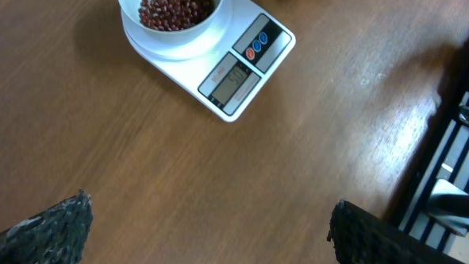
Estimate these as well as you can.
how far do the fingers have to go forward to get to the scale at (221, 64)
Use millimeters.
Around 260 millimetres forward.

The scale, left or right of the fingertips, and how much in millimeters?
That's 7 millimetres to the right.

